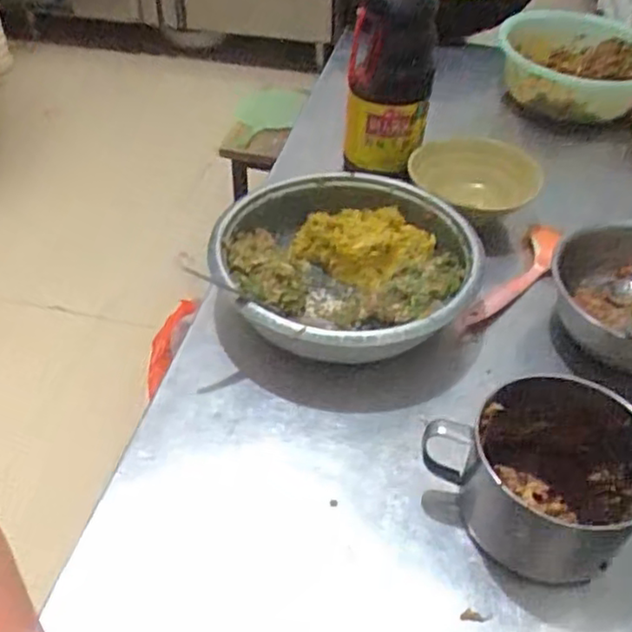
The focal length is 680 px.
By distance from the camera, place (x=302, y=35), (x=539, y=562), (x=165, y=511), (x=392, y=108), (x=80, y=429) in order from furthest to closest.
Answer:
(x=302, y=35) → (x=80, y=429) → (x=392, y=108) → (x=165, y=511) → (x=539, y=562)

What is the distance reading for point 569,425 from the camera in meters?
0.582

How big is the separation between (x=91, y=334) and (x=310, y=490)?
4.493 ft

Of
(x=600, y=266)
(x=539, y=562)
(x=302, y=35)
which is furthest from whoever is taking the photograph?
(x=302, y=35)

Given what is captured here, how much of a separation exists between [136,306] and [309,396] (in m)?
1.207

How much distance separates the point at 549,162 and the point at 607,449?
0.656 metres

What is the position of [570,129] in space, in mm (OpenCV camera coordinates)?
(410, -300, 1088)

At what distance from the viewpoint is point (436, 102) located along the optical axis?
127.3 centimetres

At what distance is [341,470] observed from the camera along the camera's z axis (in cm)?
62.0

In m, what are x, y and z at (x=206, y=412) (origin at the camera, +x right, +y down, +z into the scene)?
(-0.108, 0.096, 0.666)

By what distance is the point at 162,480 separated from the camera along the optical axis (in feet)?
2.040

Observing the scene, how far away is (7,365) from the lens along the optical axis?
192.0cm

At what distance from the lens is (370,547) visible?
0.569 meters

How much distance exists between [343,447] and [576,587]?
22.7 cm

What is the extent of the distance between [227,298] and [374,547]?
0.896ft

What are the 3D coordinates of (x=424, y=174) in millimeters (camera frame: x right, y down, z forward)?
(148, -193, 922)

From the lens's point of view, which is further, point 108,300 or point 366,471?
point 108,300

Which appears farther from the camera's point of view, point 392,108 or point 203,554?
point 392,108

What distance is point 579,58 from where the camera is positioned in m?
1.130

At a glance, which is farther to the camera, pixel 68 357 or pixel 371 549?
pixel 68 357

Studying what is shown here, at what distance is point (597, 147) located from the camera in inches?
42.58

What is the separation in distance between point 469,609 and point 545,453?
15.6 cm

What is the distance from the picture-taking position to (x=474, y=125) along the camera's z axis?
1.174 m
